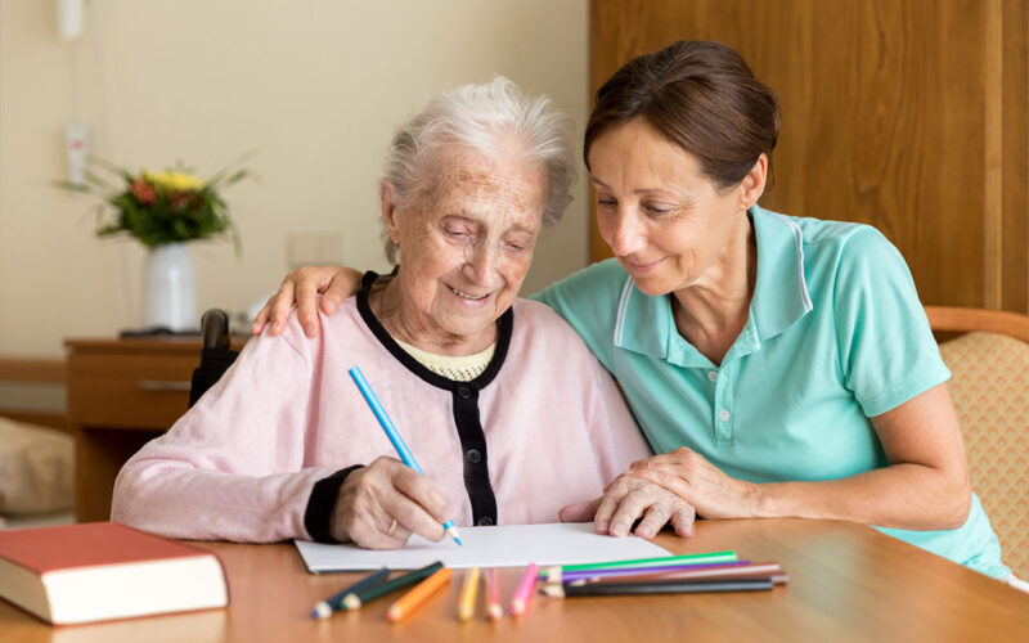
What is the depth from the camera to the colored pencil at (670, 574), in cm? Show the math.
Edge pixels: (571, 581), (787, 578)
Physical size across the line of sight ≈ 18.3 cm
Size in pixels = sqrt((787 - 571)^2 + (581 - 578)^2) = 216 px
Focal length ≈ 1050 px
Depth = focal length * physical size / size in pixels = 1050 * 18.3 / 216 = 89.0 cm
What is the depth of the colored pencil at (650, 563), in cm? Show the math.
Edge pixels: (539, 573), (737, 556)
Physical size across the line of sight ≈ 17.1 cm
Size in pixels = sqrt((737 - 539)^2 + (573 - 556)^2) = 199 px
Depth = focal length * physical size / size in pixels = 1050 * 17.1 / 199 = 90.2 cm
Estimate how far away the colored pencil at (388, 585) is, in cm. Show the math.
Edge pixels: (340, 606), (444, 566)
Physical size across the line of sight ≈ 9.0 cm
Size in pixels = sqrt((444 - 340)^2 + (606 - 566)^2) = 111 px
Depth = focal length * physical size / size in pixels = 1050 * 9.0 / 111 = 85.1 cm
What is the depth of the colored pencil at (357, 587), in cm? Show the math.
Edge pixels: (312, 616), (390, 572)
Physical size across the line of sight ≈ 7.1 cm
Size in pixels = sqrt((390 - 312)^2 + (616 - 572)^2) = 90 px
Depth = focal length * physical size / size in pixels = 1050 * 7.1 / 90 = 82.8 cm
